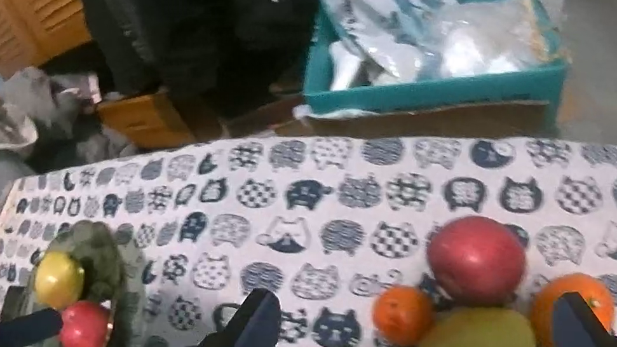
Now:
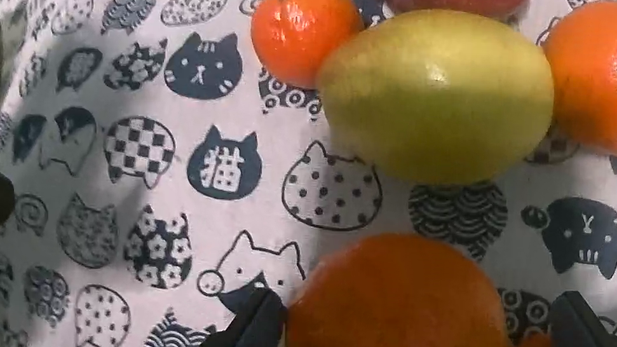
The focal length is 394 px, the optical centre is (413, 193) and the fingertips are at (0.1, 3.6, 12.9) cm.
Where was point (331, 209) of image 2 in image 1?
out of view
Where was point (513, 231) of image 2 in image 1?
out of view
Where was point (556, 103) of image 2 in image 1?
[537, 345]
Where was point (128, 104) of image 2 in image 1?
out of view
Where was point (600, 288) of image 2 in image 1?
out of view
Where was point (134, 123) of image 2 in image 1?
out of view
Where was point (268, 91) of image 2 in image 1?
[380, 344]
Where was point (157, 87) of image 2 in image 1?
[307, 342]
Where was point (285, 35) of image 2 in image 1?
[398, 324]
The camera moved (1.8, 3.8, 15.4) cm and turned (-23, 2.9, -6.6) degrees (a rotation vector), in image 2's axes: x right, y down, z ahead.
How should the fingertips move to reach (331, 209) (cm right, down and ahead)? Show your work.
Match in image 1: out of view, so can't triangulate
Estimated depth ≈ 15.9 cm
Right of the camera = (x - centre x) × depth / focal length = (331 - 413) × 15.9 / 394 = -3.3 cm
Down from the camera = (y - centre y) × depth / focal length = (209 - 193) × 15.9 / 394 = 0.6 cm
Offset = (right, down, depth) - fingertips = (-3.3, 0.6, 15.9) - (0.1, 3.6, 12.9) = (-3.4, -3.0, 3.0) cm
If I closed now, would that point be between the fingertips? no
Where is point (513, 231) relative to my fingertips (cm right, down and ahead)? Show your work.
Match in image 1: out of view, so can't triangulate
Estimated depth ≈ 15.6 cm
Right of the camera = (x - centre x) × depth / focal length = (513 - 413) × 15.6 / 394 = 4.0 cm
Down from the camera = (y - centre y) × depth / focal length = (231 - 193) × 15.6 / 394 = 1.5 cm
Offset = (right, down, depth) - fingertips = (4.0, 1.5, 15.6) - (0.1, 3.6, 12.9) = (3.9, -2.1, 2.7) cm
If I closed now, would that point be between the fingertips? no
